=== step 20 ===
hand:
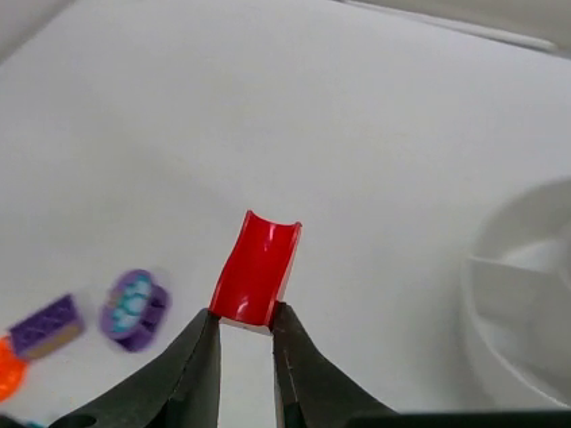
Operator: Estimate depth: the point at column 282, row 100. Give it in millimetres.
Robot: Around 564 millimeters
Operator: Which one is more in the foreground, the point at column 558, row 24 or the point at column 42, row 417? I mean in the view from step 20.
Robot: The point at column 42, row 417
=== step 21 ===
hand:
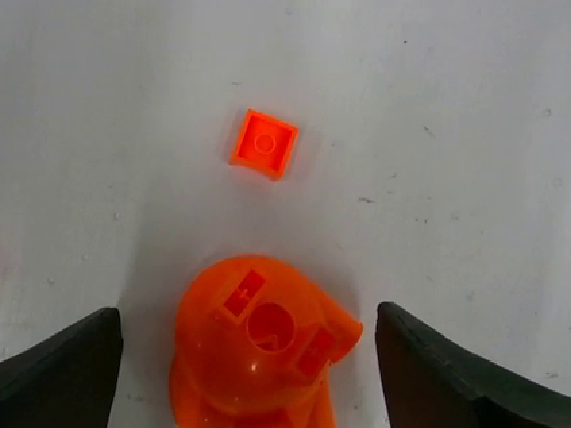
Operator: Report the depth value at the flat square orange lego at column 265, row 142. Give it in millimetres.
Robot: Around 157 millimeters
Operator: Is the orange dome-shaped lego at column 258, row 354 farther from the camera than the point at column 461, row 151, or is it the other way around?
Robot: The point at column 461, row 151
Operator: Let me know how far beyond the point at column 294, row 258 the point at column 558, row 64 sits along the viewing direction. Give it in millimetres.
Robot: Around 26 millimeters
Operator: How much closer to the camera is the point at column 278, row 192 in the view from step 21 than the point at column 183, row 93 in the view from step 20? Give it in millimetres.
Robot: 448 millimeters
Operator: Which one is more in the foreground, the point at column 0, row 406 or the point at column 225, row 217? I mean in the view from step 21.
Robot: The point at column 0, row 406
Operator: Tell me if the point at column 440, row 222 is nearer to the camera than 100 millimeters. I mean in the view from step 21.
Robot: No
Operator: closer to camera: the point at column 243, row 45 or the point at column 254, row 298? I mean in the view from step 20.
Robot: The point at column 254, row 298
